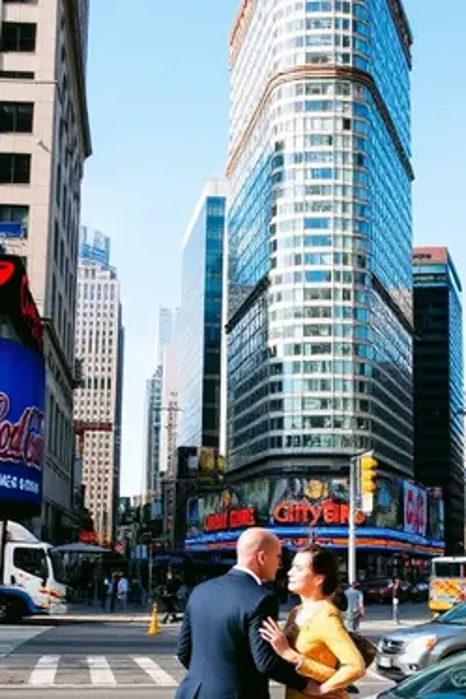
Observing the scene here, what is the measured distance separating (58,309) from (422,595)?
33030mm

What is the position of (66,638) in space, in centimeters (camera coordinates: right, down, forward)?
(-428, 743, 2652)

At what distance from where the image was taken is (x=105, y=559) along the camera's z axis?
70113 mm

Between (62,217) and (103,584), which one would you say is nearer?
(103,584)

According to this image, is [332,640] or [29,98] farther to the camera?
[29,98]

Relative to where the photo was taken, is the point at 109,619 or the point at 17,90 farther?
the point at 17,90

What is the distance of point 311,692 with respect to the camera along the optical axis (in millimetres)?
5144

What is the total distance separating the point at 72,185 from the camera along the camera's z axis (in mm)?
75007

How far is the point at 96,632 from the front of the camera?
2974cm

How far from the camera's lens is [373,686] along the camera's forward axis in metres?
15.7

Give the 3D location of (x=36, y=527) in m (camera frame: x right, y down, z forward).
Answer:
(-10.68, 9.73, 56.52)

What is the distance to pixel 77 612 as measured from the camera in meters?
44.0

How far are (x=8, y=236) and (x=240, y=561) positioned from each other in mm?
52427

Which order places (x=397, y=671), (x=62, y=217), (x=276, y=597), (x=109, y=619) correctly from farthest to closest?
(x=62, y=217)
(x=109, y=619)
(x=397, y=671)
(x=276, y=597)

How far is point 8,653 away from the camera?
69.0 feet

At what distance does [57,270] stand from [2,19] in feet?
48.2

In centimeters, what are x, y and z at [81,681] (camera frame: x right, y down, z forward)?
(-244, 535, 1658)

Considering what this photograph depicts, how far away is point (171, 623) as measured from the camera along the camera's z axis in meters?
35.4

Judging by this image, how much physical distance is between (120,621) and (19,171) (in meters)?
31.4

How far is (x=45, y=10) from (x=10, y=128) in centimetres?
726

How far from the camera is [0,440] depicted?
42829mm

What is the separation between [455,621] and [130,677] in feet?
18.3

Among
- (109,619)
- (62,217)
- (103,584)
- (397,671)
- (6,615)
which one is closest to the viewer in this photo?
(397,671)
